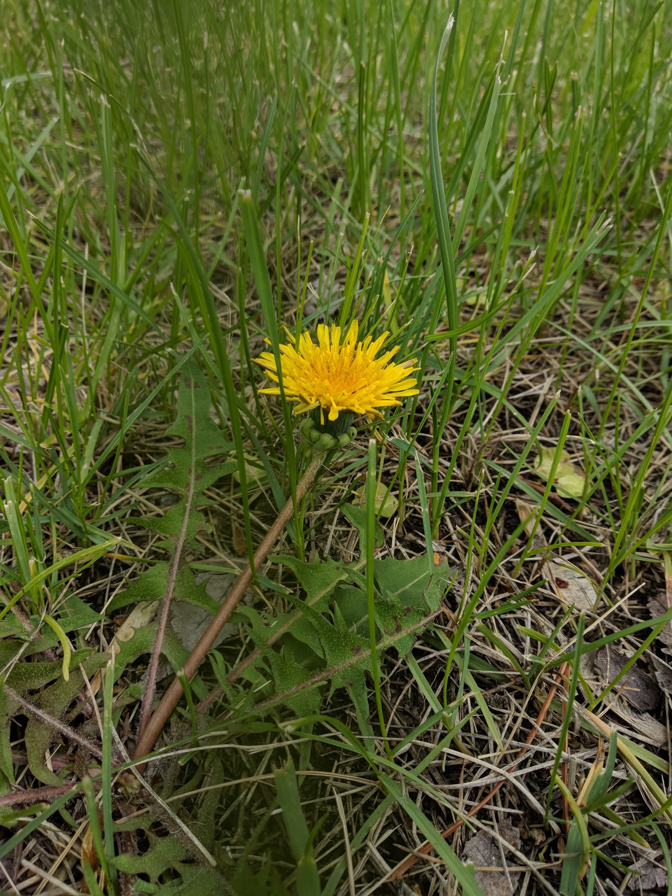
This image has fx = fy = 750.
**Question:** Could a parallel gripper set to 4 cm close around the pale dry leaf fragment @ x=200, y=616? Yes or no?
**Answer:** Yes.

**Question:** Kindly provide the distance between the hairy flower stem @ x=219, y=618 and the yellow flower head @ x=340, y=373. (Unit: cm) Roughly is fine.
**Answer:** 7 cm.

**Question:** Please, the length of the yellow flower head? (Unit: cm) Roughly is fine.
**Answer:** 4 cm.

